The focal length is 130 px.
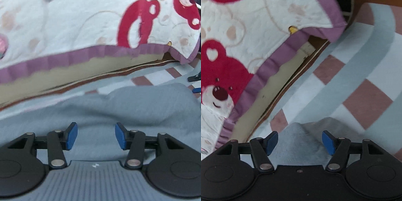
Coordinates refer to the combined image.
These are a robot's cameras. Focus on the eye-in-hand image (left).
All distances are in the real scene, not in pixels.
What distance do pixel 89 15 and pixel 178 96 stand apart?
0.323 meters

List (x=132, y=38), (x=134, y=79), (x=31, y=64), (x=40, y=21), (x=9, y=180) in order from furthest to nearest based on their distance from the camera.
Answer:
(x=134, y=79), (x=132, y=38), (x=31, y=64), (x=40, y=21), (x=9, y=180)

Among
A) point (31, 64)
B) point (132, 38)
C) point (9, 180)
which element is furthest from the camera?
point (132, 38)

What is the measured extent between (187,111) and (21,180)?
387mm

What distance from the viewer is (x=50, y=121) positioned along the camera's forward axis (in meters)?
0.301

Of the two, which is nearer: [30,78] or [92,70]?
[30,78]

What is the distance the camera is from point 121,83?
0.465 meters

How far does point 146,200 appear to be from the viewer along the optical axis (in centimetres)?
3.7

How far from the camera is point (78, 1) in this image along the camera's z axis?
235 mm

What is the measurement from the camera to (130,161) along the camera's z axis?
0.207 feet

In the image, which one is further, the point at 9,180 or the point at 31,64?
the point at 31,64

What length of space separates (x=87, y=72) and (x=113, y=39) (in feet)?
0.434

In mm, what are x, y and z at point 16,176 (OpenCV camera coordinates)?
(-39, 36, 44)

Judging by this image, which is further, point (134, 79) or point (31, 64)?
point (134, 79)

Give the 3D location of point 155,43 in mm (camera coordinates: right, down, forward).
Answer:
(217, -223, 444)

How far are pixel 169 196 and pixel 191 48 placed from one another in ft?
1.986

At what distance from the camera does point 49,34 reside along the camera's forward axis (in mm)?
265

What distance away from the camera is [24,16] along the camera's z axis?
20.4 cm

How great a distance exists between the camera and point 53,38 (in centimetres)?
27.8

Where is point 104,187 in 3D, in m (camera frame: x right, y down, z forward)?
(0.002, 0.037, 0.046)

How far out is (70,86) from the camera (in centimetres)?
41.6

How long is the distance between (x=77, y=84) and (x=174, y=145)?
381 mm

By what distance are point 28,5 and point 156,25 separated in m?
0.408
